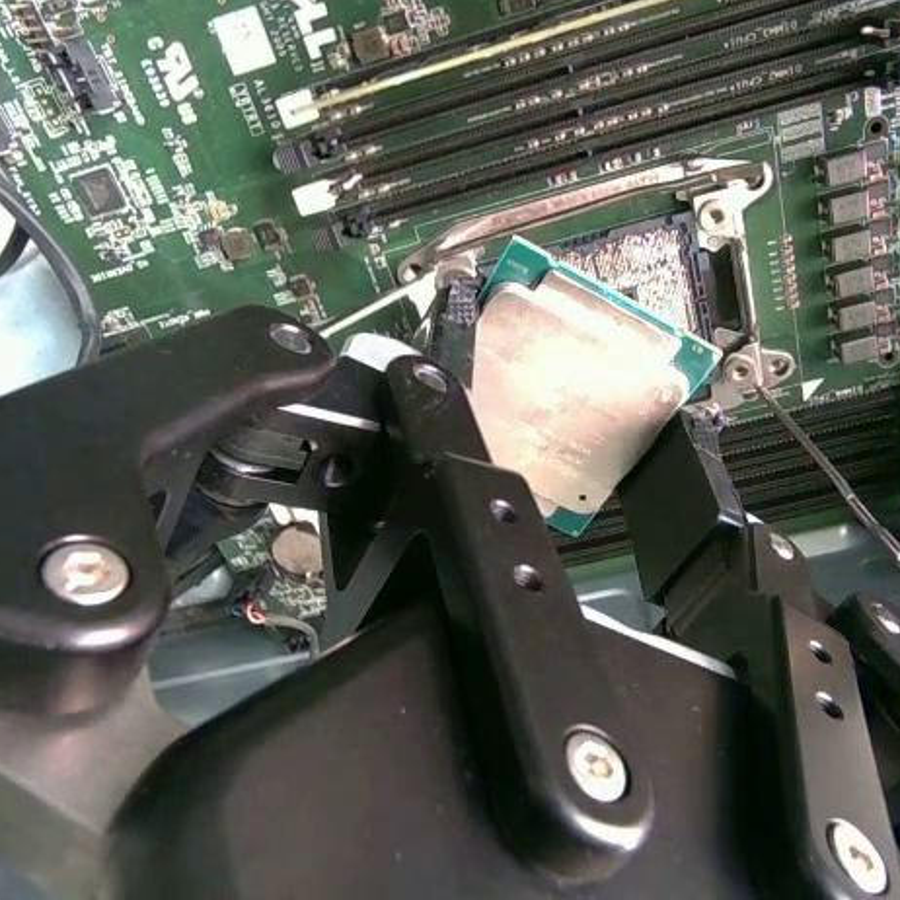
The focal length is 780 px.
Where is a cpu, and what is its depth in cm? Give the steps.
Location: (571, 384)
Edge pixels: (474, 346), (649, 445)
Apparent size = √((649 - 474)² + (445 - 346)²) = 201 px
True size ≈ 4.0 cm
Distance = focal length · true size / apparent size = 780 · 4.0 / 201 = 15.5 cm
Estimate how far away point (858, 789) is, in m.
0.075
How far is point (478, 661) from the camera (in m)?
0.073
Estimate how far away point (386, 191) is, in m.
0.198
